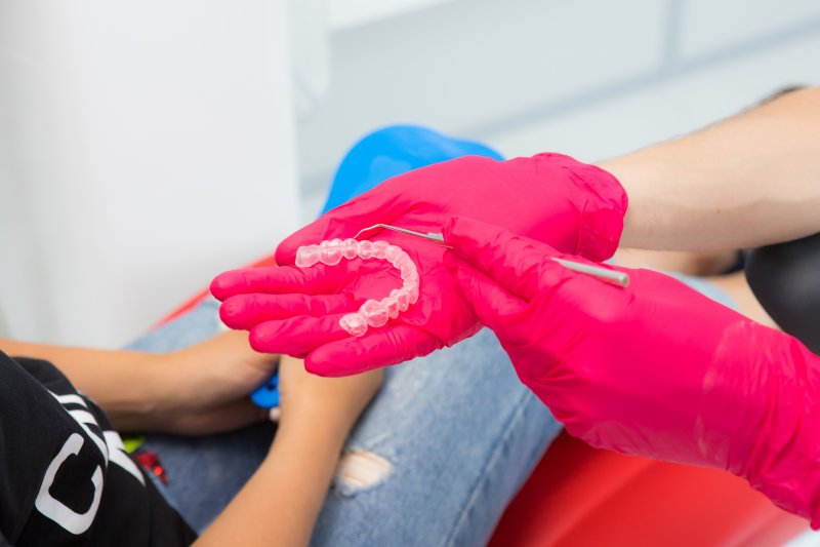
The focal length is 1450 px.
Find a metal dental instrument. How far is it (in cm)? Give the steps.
Location: (565, 263)
Endpoints: (360, 230), (628, 279)
Size in the image = √((628 - 360)² + (279 - 230)²) = 272 px
Real size ≈ 13.7 cm
Distance from the camera = focal length × real size / size in the image = 1450 × 13.7 / 272 = 73.0 cm
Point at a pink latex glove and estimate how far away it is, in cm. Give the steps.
Location: (414, 206)
Endpoints: (233, 326), (611, 176)
Size in the image = √((611 - 233)² + (326 - 176)²) = 407 px
Real size ≈ 22.7 cm
Distance from the camera = focal length × real size / size in the image = 1450 × 22.7 / 407 = 80.9 cm
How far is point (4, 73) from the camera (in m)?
1.130
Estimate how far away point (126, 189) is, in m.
1.175
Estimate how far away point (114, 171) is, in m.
1.163
